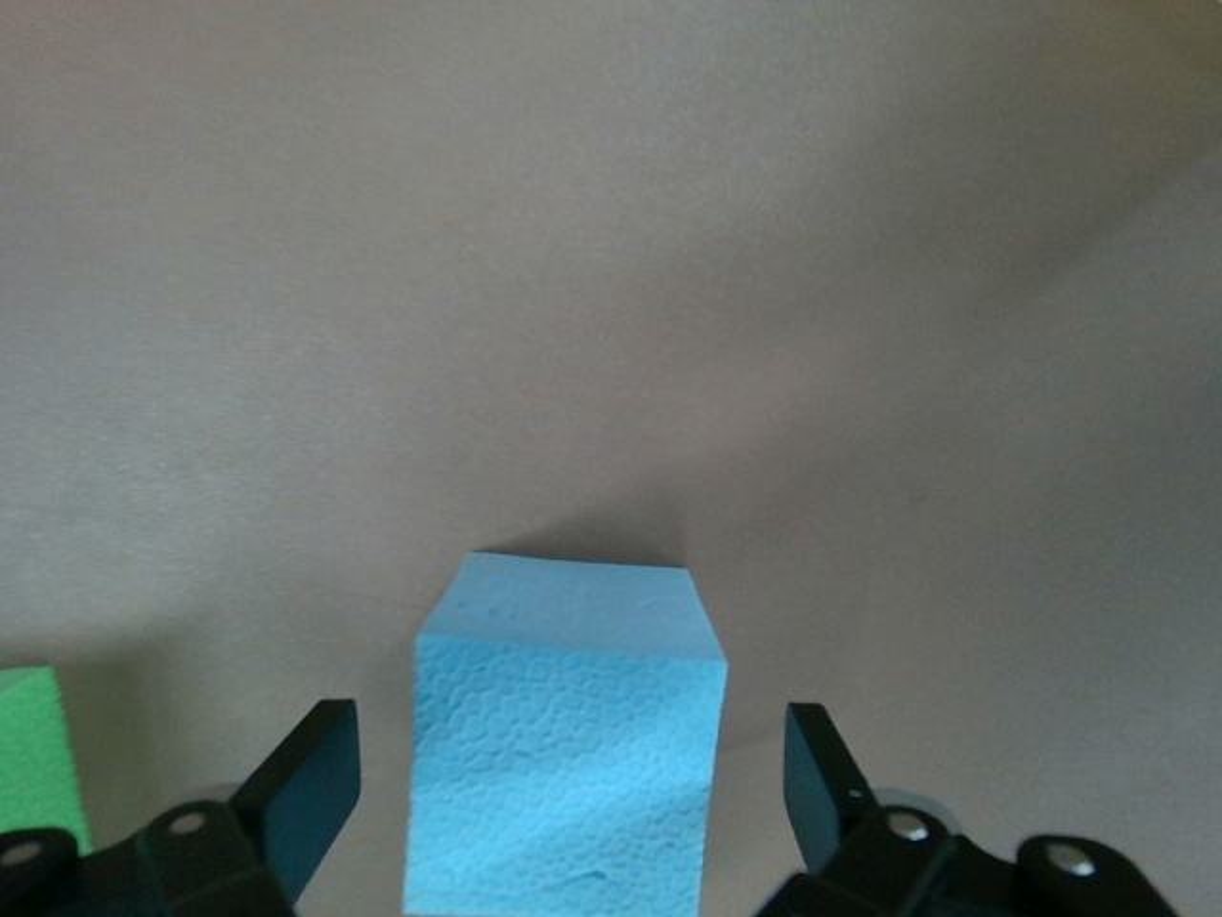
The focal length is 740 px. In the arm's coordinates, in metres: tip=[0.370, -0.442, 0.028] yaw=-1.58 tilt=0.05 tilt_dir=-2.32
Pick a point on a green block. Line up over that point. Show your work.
Green block: pixel (41, 791)
Spot straight below the gripper: (570, 746)
Offset right in the picture ≈ -0.138 m
Offset up in the picture ≈ -0.020 m
Picture right, in the arm's axes = (cos(yaw), sin(yaw)) = (cos(-1.58), sin(-1.58)) = (-0.009, -1.000)
Picture up, in the arm's axes = (-sin(yaw), cos(yaw)) = (1.000, -0.009)
Move = offset right × picture right + offset up × picture up = -0.138 × (-0.009, -1.000) + (-0.020) × (1.000, -0.009) = (-0.019, 0.138) m
Goal = tip + move = (0.370, -0.442) + (-0.019, 0.138) = (0.351, -0.304) m
Distance to move = √((-0.019)² + 0.138²) = 0.139 m
Lined up to begin with (within 0.02 m)? 0.139 ≥ 0.02, so no
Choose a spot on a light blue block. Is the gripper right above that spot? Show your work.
Light blue block: pixel (569, 679)
Spot straight below the gripper: (570, 746)
Offset right in the picture ≈ 0.001 m
Offset up in the picture ≈ 0.025 m
Picture right, in the arm's axes = (cos(yaw), sin(yaw)) = (cos(-1.58), sin(-1.58)) = (-0.009, -1.000)
Picture up, in the arm's axes = (-sin(yaw), cos(yaw)) = (1.000, -0.009)
Move = offset right × picture right + offset up × picture up = 0.001 × (-0.009, -1.000) + 0.025 × (1.000, -0.009) = (0.025, -0.001) m
Goal = tip + move = (0.370, -0.442) + (0.025, -0.001) = (0.395, -0.443) m
Distance to move = √(0.025² + (-0.001)²) = 0.025 m
Lined up (within 0.02 m)? 0.025 ≥ 0.02, so no
